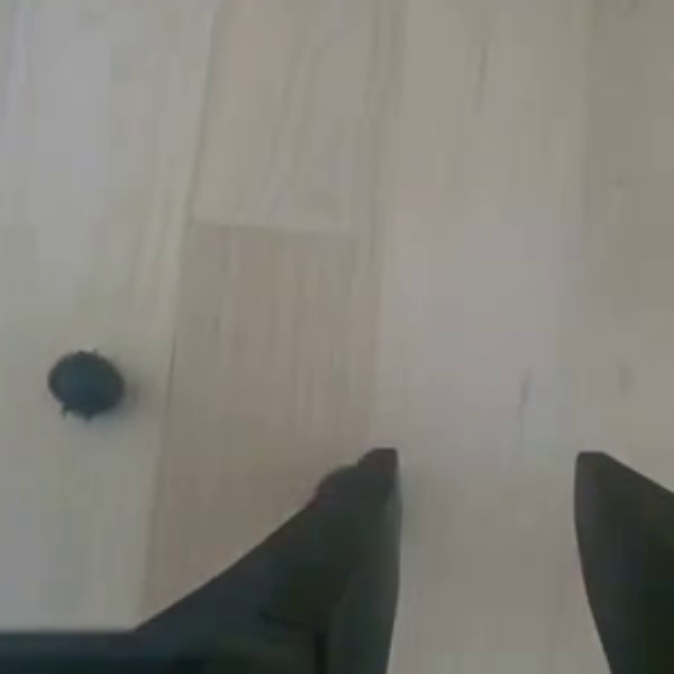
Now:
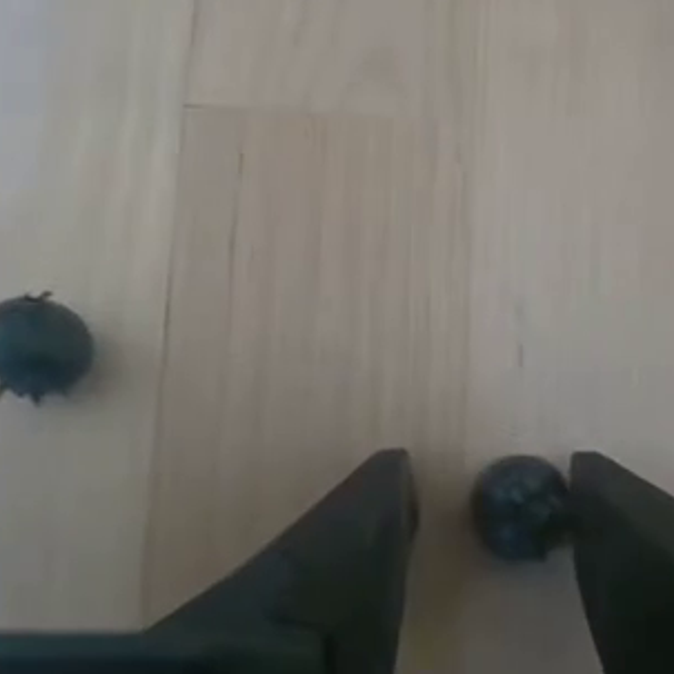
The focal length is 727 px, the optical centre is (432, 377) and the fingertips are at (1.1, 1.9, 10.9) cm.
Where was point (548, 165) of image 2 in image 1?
[431, 277]
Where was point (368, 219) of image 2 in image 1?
[308, 308]
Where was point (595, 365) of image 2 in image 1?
[454, 414]
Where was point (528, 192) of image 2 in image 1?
[417, 295]
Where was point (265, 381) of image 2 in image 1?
[235, 415]
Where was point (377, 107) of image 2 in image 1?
[319, 225]
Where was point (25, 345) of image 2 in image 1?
[83, 385]
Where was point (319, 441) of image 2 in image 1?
[271, 457]
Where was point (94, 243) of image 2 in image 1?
[125, 317]
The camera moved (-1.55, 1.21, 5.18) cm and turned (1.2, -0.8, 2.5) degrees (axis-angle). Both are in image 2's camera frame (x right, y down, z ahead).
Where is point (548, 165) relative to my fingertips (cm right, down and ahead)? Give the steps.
In image 1: (431, 277)
Lens distortion: small
With the camera's turn undone = (431, 277) rotated by (-1.2, 0.8, -2.5) degrees = (437, 292)
Disparity in y = 292 - 165 = 127 px
Pixels from centre = 292 - 377 = -85 px
Depth = (focal length * move down - pixels from centre * move ahead) / disparity = (727 * 1.21 - (-85) * 5.18) / 127 = (879.67 - (-440.3)) / 127 = 1319.97 / 127 = 10.4 cm
Right of the camera = (x - centre x) * depth / focal length = (548 - 432) * 10.4 / 727 = 1.7 cm
Down from the camera = (y - centre y) * depth / focal length = (165 - 377) * 10.4 / 727 = -3.0 cm
Offset = (right, down, depth) - fingertips = (1.7, -3.0, 10.4) - (1.1, 1.9, 10.9) = (0.6, -4.9, -0.5) cm
Between the fingers? no
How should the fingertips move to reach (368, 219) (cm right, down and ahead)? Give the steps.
In image 1: (308, 308)
Lens distortion: small
With the camera's turn undone = (308, 308) rotated by (-1.2, 0.8, -2.5) degrees = (316, 329)
Disparity in y = 329 - 219 = 110 px
Pixels from centre = 329 - 377 = -48 px
Depth = (focal length * move down - pixels from centre * move ahead) / disparity = (727 * 1.21 - (-48) * 5.18) / 110 = (879.67 - (-248.64)) / 110 = 1128.31 / 110 = 10.3 cm
Right of the camera = (x - centre x) * depth / focal length = (368 - 432) * 10.3 / 727 = -0.9 cm
Down from the camera = (y - centre y) * depth / focal length = (219 - 377) * 10.3 / 727 = -2.2 cm
Offset = (right, down, depth) - fingertips = (-0.9, -2.2, 10.3) - (1.1, 1.9, 10.9) = (-2.0, -4.1, -0.6) cm
Between the fingers? no
